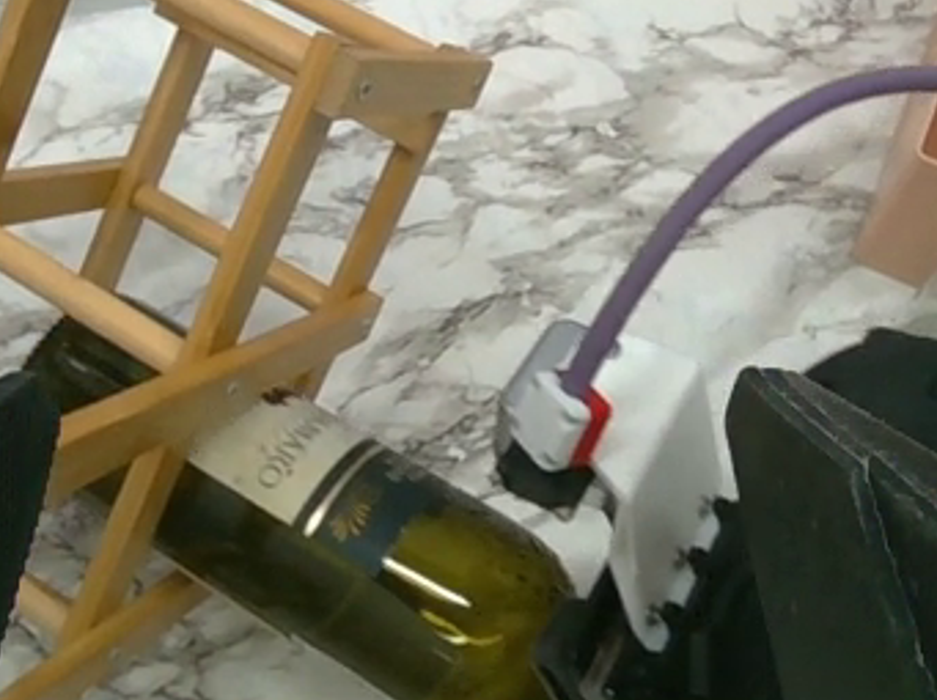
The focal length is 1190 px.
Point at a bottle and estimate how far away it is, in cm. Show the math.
Pixel: (344, 544)
Edges: (328, 654), (440, 482)
Apparent size = sqrt((440 - 328)**2 + (654 - 482)**2) = 205 px
Actual size ~ 6.5 cm
Depth = focal length * actual size / apparent size = 1190 * 6.5 / 205 = 37.7 cm
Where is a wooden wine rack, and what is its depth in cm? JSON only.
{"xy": [366, 78], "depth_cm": 35.0}
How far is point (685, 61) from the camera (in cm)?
67.5
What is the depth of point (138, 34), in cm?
66.4
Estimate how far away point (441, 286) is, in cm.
58.3
